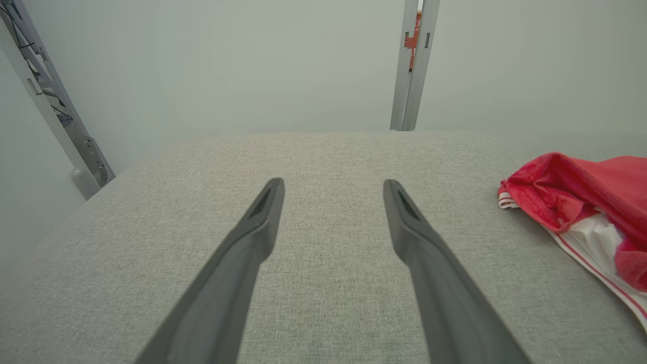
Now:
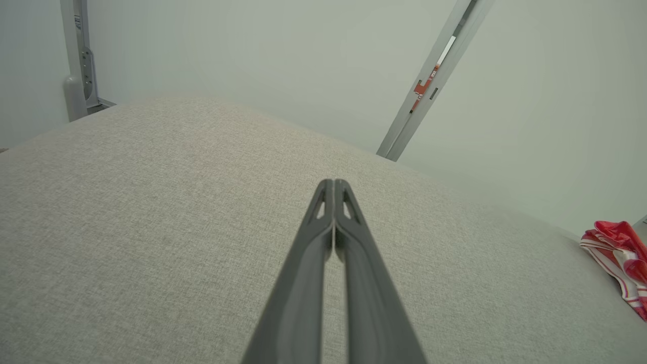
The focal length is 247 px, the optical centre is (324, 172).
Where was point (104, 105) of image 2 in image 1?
hidden
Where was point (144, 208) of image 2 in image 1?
[132, 293]
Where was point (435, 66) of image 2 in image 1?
[418, 14]
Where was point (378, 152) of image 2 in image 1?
[391, 125]
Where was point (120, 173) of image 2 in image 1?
[107, 259]
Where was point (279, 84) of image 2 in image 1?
[265, 97]
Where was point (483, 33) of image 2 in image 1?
out of view
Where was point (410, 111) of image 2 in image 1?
[409, 70]
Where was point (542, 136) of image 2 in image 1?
[571, 36]
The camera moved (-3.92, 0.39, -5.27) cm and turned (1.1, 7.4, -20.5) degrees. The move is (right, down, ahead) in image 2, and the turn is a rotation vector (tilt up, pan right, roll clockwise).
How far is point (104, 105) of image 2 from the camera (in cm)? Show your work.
Match in image 1: hidden, so can't triangulate
Estimated depth ≈ 84.1 cm
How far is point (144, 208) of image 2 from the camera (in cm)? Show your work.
Match in image 1: (132, 293)
Lens distortion: too large to triangulate
Estimated depth ≈ 22.0 cm
